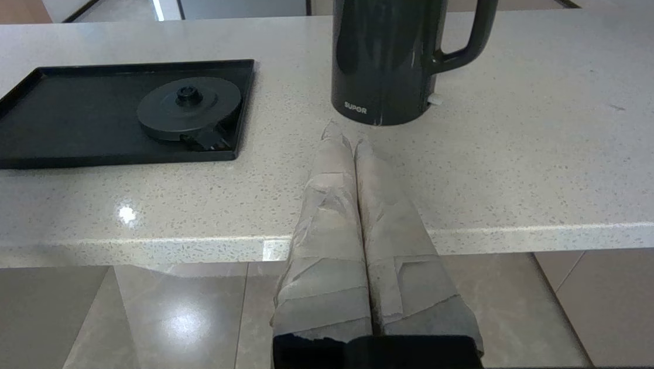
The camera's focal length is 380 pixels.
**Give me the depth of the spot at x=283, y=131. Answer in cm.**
46.3 cm.

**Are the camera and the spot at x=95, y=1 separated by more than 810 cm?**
No.

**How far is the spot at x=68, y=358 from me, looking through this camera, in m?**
1.159 m.

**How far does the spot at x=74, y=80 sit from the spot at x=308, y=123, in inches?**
14.4 in.

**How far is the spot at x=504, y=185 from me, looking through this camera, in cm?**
40.7 cm.

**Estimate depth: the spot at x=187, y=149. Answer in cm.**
43.3 cm.

